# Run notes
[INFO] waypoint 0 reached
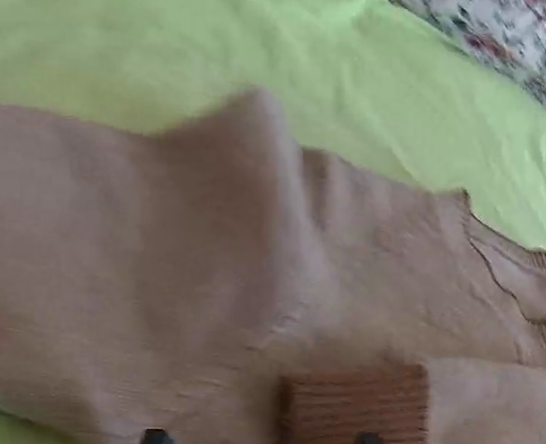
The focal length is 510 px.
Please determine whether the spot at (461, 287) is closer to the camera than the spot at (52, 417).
No
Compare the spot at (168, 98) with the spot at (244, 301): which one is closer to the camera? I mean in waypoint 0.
The spot at (244, 301)
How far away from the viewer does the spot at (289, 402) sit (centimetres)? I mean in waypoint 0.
16.6 centimetres
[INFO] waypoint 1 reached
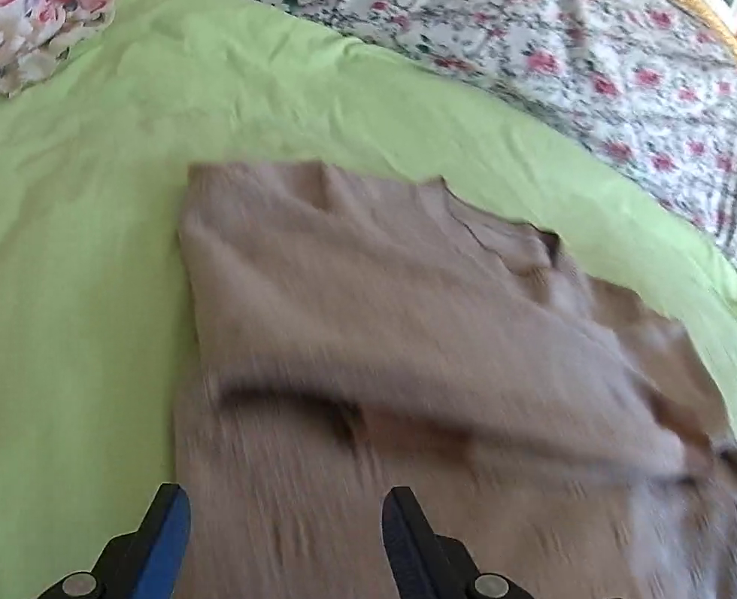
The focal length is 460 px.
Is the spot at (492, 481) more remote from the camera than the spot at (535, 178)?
No
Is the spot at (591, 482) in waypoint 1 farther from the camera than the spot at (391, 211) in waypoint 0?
No
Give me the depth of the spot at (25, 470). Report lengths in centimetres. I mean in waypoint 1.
12.0 centimetres
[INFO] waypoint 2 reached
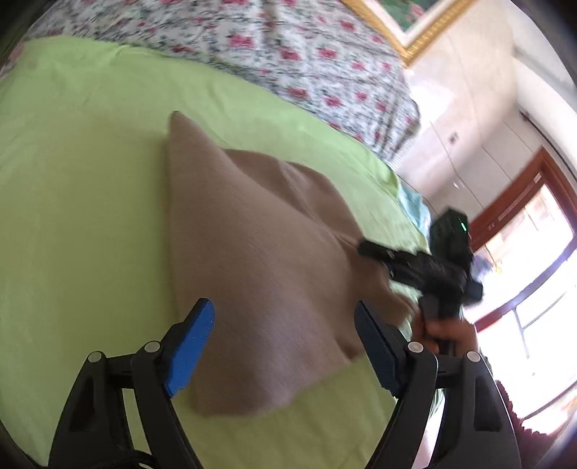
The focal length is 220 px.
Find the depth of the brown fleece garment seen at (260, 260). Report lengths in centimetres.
15.6 centimetres
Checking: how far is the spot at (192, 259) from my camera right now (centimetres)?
15.3 centimetres
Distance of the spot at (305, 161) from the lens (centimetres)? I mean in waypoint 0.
26.2 centimetres
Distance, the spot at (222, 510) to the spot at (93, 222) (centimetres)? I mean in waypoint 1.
17.4 centimetres
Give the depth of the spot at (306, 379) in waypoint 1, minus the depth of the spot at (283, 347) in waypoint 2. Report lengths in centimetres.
3.3 centimetres
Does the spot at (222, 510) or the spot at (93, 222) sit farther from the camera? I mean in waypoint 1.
The spot at (93, 222)
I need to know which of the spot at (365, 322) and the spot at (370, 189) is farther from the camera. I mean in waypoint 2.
The spot at (370, 189)
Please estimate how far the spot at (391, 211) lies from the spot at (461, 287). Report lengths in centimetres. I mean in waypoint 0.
5.9 centimetres
